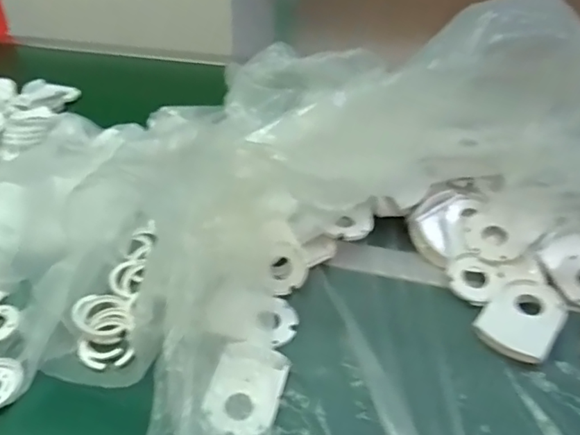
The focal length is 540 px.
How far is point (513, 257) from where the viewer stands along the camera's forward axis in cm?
54.8

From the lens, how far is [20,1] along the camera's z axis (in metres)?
1.419

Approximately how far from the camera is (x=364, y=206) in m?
0.594

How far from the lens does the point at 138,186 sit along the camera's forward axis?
57.5 cm

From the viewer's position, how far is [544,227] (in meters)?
0.555

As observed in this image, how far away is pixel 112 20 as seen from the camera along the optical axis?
1414mm

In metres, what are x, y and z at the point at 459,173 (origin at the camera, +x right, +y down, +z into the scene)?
(0.186, -0.049, 0.621)

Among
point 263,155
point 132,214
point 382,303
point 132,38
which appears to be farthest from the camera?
point 132,38

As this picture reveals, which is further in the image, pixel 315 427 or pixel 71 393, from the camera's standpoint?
pixel 71 393

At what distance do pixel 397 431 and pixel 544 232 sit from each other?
0.259 meters

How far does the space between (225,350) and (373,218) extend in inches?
8.70

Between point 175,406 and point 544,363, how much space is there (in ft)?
1.067

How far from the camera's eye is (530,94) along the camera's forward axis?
542 millimetres

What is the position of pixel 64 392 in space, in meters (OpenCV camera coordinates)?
(-0.232, 0.180, 0.540)

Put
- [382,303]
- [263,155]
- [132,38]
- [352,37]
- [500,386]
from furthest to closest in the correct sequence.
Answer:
[352,37], [132,38], [382,303], [500,386], [263,155]

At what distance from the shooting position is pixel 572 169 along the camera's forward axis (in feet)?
1.812

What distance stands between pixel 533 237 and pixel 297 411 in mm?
287

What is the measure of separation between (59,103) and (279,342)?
54.6cm

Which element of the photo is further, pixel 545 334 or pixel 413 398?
pixel 545 334

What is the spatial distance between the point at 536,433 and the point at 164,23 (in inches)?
49.38

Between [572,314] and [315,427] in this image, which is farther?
[572,314]

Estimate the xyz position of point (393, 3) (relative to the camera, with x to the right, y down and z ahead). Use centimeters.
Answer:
(31.8, -66.6, 173.2)

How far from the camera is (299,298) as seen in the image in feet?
1.725
